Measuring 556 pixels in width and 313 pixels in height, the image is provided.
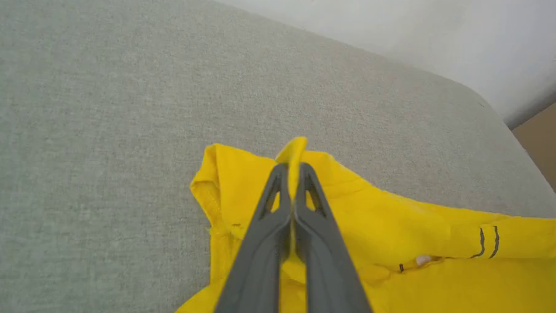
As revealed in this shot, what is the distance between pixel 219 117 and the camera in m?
0.250

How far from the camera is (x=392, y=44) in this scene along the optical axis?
657 mm

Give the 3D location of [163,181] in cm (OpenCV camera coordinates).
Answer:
(-7.3, 1.6, 20.3)

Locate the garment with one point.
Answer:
(403, 259)

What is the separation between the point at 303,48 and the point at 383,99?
116mm

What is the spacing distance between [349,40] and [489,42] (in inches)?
14.68

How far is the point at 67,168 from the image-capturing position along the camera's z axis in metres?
0.185

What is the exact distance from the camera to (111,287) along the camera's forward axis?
0.166 m

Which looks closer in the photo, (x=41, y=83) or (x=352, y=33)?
(x=41, y=83)

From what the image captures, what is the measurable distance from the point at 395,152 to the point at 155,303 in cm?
24.4

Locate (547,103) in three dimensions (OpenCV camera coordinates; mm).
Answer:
(938, -182, 957)

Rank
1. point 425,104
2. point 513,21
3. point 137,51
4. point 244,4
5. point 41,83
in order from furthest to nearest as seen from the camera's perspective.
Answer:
point 513,21, point 244,4, point 425,104, point 137,51, point 41,83

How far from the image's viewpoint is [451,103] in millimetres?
424

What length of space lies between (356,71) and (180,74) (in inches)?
8.52

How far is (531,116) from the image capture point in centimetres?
101.1

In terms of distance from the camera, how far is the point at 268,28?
363 millimetres

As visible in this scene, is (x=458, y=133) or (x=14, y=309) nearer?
(x=14, y=309)

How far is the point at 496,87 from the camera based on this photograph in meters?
0.843
